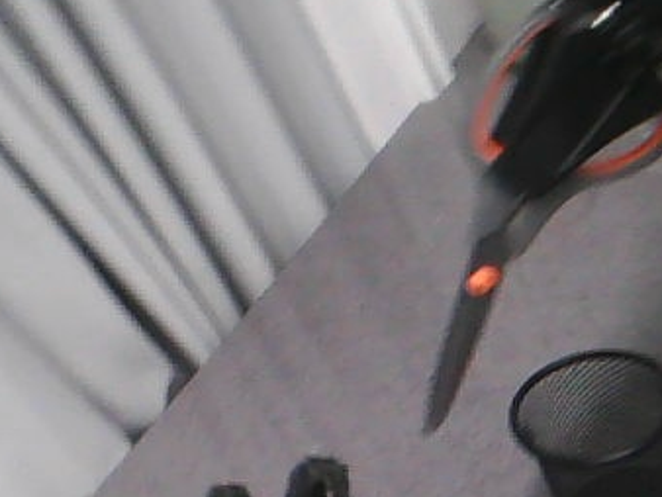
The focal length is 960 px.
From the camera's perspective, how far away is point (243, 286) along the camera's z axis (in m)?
1.00

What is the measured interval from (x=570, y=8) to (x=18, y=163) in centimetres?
52.6

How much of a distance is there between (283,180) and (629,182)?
0.35 meters

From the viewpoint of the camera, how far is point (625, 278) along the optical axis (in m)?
0.77

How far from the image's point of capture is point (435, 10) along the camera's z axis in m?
1.20

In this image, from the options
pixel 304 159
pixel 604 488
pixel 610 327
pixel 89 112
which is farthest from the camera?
pixel 304 159

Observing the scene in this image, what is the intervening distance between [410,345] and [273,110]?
0.32 m

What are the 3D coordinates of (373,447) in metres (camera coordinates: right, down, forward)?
(0.031, 0.147, 0.712)

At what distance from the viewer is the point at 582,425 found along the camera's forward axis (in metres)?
0.56

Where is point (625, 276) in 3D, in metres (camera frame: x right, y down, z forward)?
(0.227, 0.022, 0.767)

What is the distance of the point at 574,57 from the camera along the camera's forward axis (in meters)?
0.38

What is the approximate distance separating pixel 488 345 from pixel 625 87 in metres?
0.41

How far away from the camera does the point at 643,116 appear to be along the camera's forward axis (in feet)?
1.23

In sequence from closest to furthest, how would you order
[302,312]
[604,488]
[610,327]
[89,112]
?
[604,488] < [610,327] < [89,112] < [302,312]

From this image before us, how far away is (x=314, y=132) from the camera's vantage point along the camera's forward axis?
1.08m

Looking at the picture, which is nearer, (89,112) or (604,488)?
(604,488)

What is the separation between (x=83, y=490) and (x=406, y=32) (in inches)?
25.68

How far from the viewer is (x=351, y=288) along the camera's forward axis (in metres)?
0.91

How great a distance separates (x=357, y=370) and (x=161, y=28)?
14.85 inches

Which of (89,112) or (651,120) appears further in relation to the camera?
(89,112)

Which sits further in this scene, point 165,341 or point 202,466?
point 165,341

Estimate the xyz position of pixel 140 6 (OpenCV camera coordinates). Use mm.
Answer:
(-177, -224, 893)

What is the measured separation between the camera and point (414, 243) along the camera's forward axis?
93.3cm
